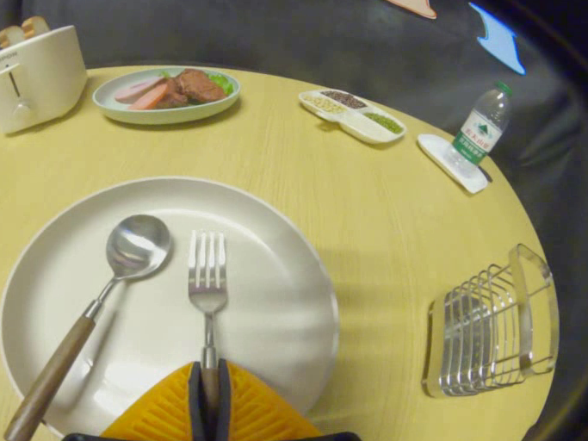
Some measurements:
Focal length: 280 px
(1) Range to the fork at column 207, row 281? Roughly is fine.
Solution: roughly 18 cm
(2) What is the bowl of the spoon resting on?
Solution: The large round plate
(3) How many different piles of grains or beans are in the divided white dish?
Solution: Three
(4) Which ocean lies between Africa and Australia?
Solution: The Indian Ocean
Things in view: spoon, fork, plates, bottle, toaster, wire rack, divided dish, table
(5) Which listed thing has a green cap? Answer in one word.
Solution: Bottle
